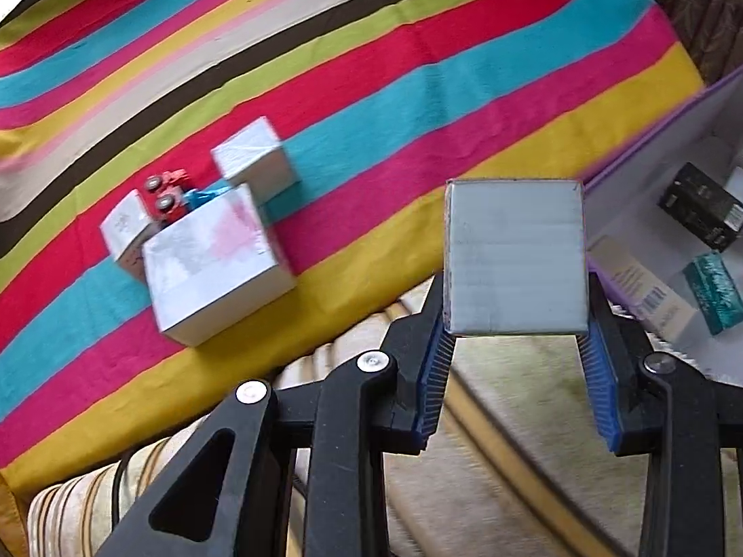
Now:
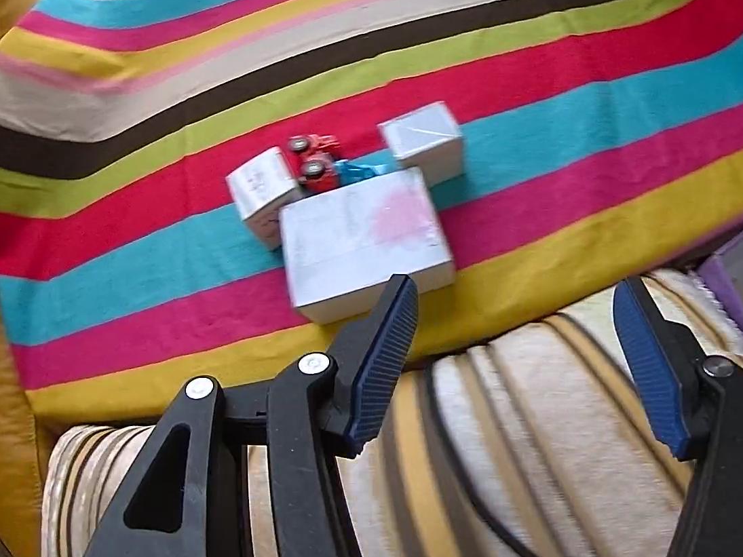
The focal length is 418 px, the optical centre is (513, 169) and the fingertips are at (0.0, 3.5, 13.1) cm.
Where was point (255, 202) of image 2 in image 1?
[123, 243]
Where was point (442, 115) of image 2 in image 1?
[265, 129]
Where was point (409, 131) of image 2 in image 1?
[236, 151]
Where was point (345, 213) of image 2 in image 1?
[189, 238]
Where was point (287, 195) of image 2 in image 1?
[145, 231]
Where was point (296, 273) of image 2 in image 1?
[159, 303]
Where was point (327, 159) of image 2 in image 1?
[177, 192]
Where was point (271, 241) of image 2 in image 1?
[143, 277]
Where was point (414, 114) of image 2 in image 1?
[241, 133]
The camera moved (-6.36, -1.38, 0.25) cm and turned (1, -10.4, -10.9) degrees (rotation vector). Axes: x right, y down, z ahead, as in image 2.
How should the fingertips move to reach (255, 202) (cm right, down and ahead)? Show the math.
Match in image 1: (123, 243)
Lens distortion: too large to triangulate
Depth: about 20.8 cm
Right of the camera: about -14.9 cm
Down from the camera: about 1.9 cm
Offset = (right, down, depth) - fingertips = (-14.9, 1.9, 20.8) - (0.0, 3.5, 13.1) = (-14.9, -1.6, 7.7) cm
Is that point where the fingertips would close? no
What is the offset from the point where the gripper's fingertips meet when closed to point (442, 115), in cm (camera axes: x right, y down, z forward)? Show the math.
Match in image 1: (265, 129)
Lens distortion: too large to triangulate
Depth: about 25.4 cm
Right of the camera = (x - centre x) * depth / focal length = (442 - 513) * 25.4 / 418 = -4.3 cm
Down from the camera = (y - centre y) * depth / focal length = (115 - 169) * 25.4 / 418 = -3.3 cm
Offset = (right, down, depth) - fingertips = (-4.3, -3.3, 25.4) - (0.0, 3.5, 13.1) = (-4.3, -6.8, 12.3) cm
Is that point where the fingertips would close? no
